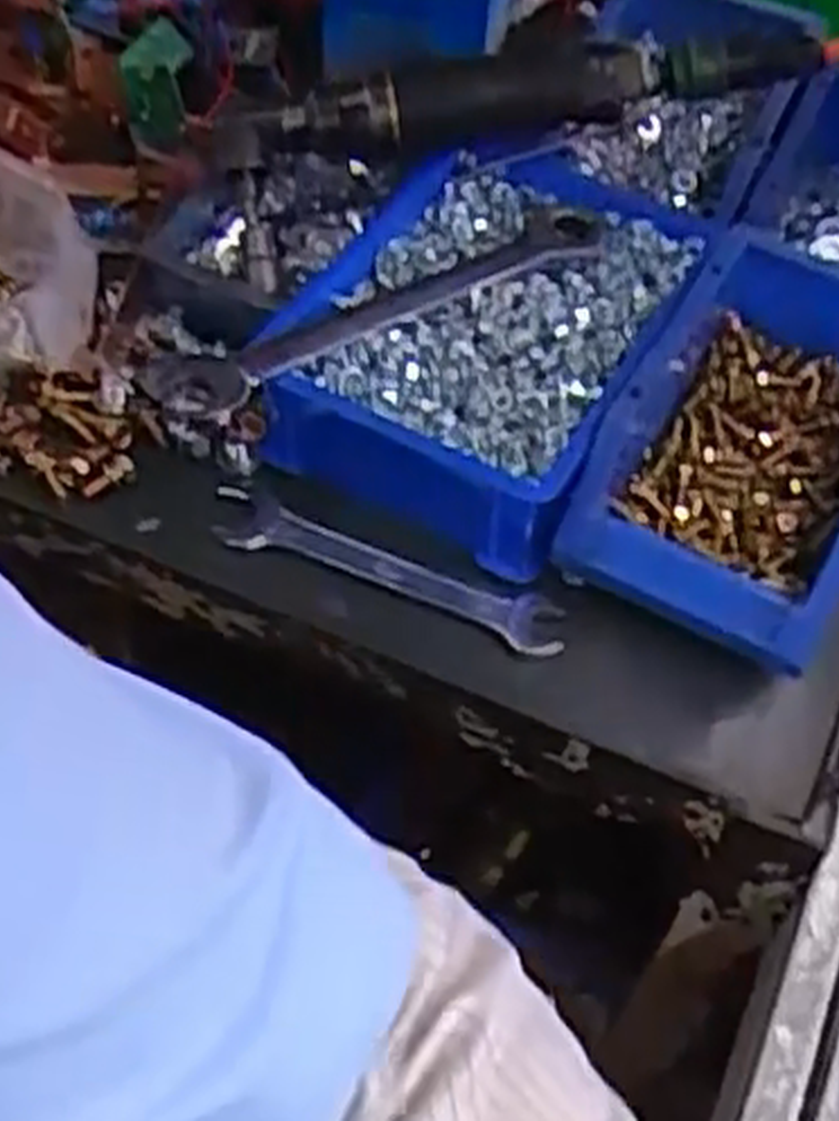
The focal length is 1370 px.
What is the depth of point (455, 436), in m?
0.601
